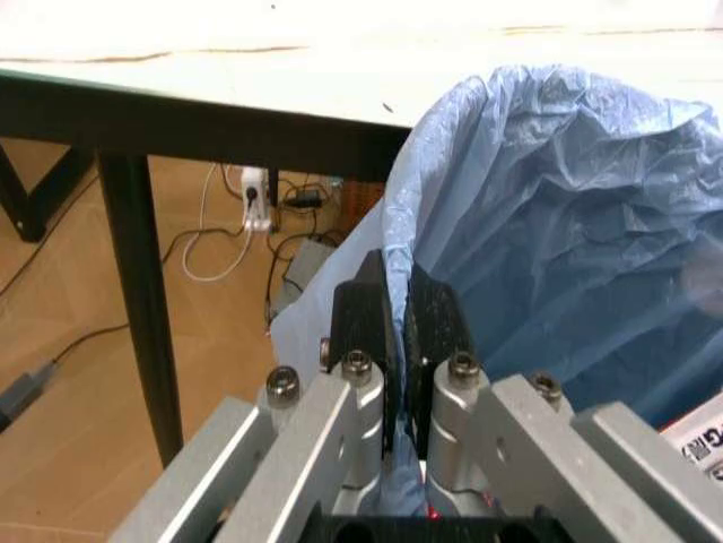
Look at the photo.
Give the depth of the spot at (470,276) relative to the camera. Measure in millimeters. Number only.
204

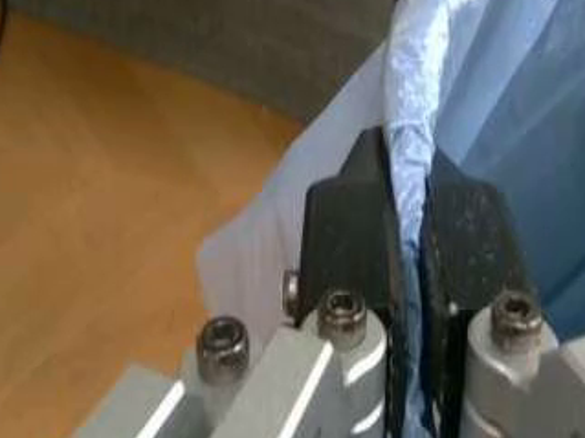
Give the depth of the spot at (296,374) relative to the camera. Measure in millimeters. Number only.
73

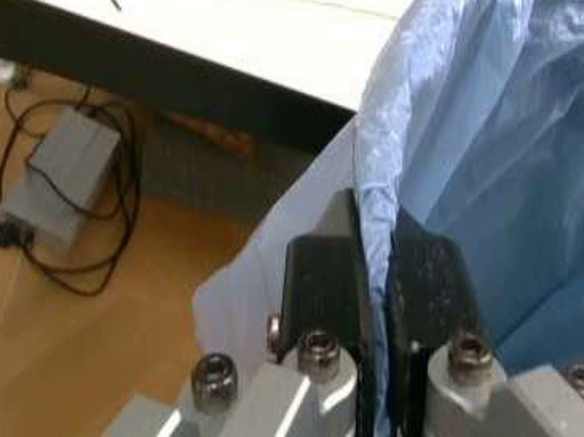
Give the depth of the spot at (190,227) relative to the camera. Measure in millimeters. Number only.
1127

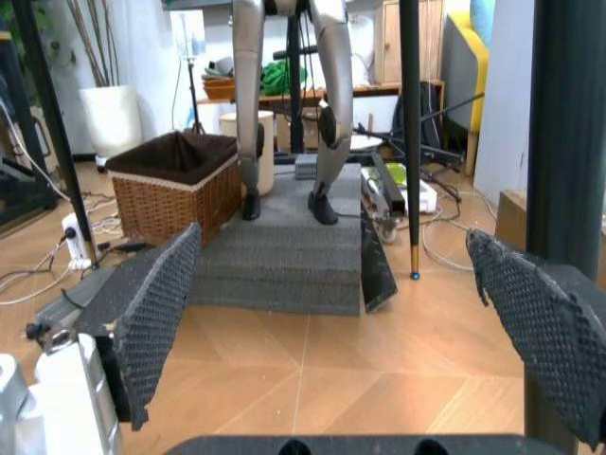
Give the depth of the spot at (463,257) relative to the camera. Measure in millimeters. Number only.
1083

